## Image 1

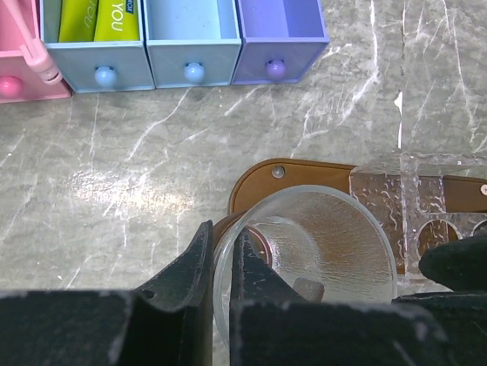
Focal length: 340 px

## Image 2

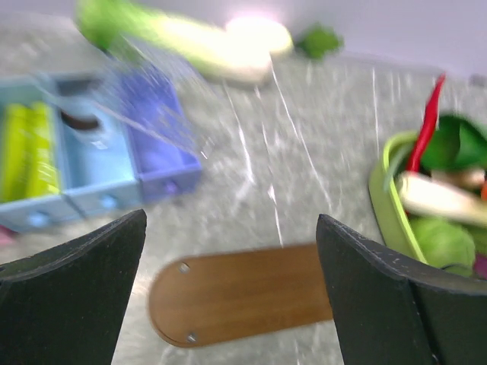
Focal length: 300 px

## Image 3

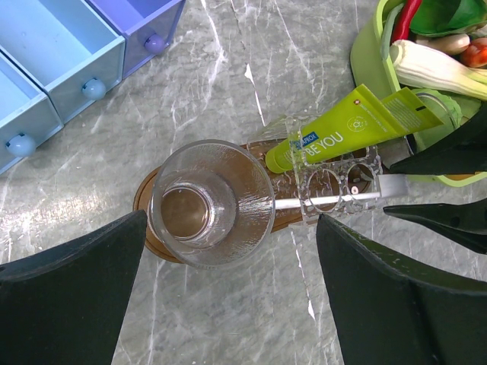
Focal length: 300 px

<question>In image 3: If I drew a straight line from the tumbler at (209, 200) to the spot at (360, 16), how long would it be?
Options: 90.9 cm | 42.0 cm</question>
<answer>42.0 cm</answer>
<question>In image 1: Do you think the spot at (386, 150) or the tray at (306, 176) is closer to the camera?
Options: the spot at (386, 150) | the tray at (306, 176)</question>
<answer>the tray at (306, 176)</answer>
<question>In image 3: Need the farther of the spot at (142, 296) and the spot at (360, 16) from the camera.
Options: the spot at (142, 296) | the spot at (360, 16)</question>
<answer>the spot at (360, 16)</answer>
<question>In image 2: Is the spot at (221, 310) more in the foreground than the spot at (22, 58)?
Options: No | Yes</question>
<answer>Yes</answer>
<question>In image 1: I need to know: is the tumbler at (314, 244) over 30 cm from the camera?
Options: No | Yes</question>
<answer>No</answer>
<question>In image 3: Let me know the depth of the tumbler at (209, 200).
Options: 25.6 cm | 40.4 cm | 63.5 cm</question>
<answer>25.6 cm</answer>
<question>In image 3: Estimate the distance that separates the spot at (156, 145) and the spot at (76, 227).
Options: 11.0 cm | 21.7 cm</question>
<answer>11.0 cm</answer>
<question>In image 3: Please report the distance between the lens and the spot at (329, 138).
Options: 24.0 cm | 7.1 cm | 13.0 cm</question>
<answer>24.0 cm</answer>
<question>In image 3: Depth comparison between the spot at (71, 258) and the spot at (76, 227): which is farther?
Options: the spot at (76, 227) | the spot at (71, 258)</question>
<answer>the spot at (76, 227)</answer>
